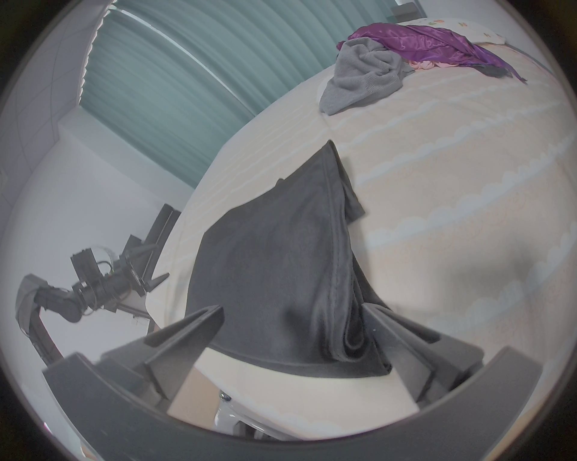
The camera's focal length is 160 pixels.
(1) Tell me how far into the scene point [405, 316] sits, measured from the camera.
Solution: 3.1 inches
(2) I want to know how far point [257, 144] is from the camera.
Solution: 19.3 inches
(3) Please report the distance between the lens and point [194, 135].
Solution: 60.0 inches
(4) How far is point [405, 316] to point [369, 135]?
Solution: 8.5 inches
